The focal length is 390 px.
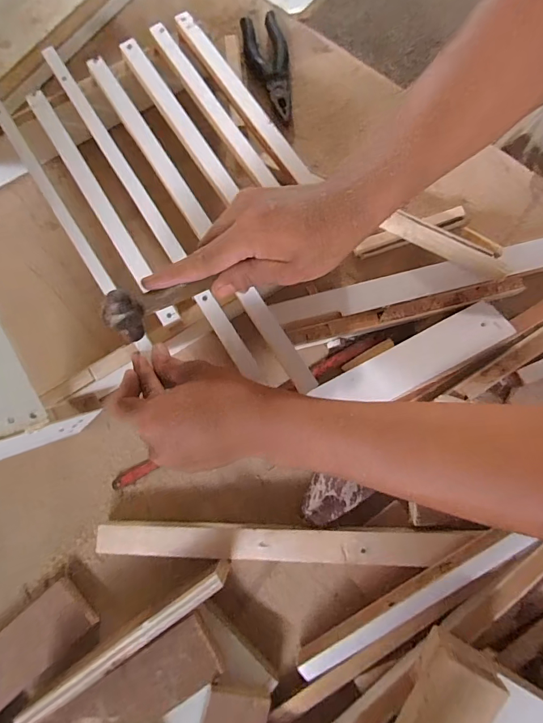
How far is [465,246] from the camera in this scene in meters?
0.398

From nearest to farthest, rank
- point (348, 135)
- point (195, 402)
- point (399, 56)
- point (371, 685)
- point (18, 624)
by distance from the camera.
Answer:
point (195, 402), point (371, 685), point (18, 624), point (348, 135), point (399, 56)

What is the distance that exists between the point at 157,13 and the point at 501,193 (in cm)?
48.1

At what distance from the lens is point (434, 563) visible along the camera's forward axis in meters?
0.338

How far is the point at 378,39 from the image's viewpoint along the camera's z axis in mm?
1377

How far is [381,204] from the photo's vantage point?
0.295 metres

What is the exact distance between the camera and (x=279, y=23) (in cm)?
48.1

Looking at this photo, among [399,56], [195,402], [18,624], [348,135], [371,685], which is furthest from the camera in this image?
[399,56]

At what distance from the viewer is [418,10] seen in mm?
1383

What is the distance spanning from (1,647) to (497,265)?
0.591 m

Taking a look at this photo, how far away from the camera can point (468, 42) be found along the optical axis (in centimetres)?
29.4

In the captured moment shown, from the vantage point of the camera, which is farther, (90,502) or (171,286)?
(90,502)

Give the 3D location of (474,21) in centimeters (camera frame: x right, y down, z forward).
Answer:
(14.9, -25.1, 28.8)

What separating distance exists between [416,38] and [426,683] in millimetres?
1780

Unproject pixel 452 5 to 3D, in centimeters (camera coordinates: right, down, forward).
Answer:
(63.2, -124.9, 136.9)

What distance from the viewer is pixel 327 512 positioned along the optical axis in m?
0.362

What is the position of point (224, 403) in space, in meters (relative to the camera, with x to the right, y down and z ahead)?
(-0.034, 0.031, 0.285)

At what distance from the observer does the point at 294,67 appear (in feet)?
1.532

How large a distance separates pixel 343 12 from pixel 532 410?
5.550 ft

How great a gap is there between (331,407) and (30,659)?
0.351 m

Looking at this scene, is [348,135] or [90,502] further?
[348,135]

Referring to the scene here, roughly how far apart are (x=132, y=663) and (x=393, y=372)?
0.349 meters
